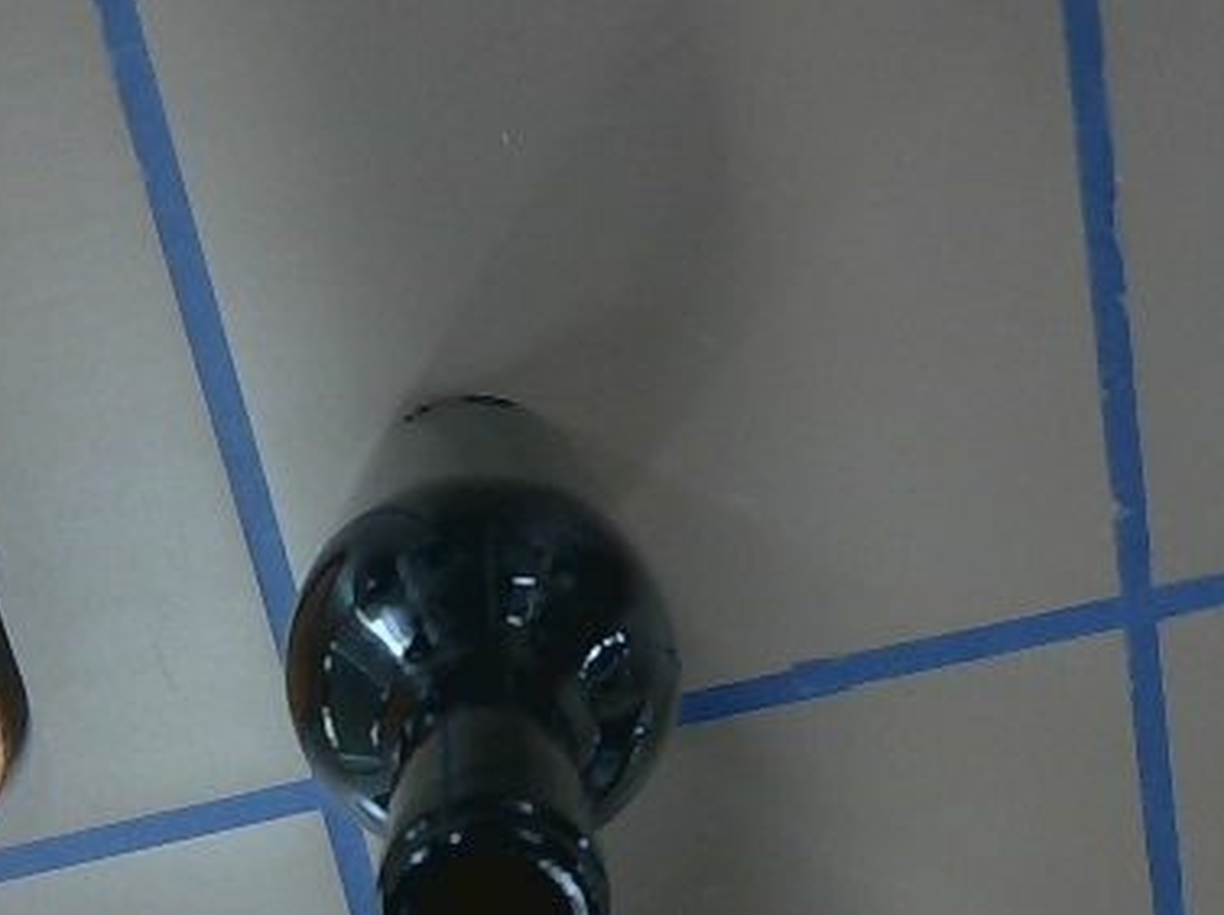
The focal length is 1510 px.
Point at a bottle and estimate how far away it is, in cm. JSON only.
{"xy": [478, 640], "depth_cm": 25.1}
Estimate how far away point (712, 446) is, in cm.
41.9
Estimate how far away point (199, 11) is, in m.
0.380
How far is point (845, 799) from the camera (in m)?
0.453
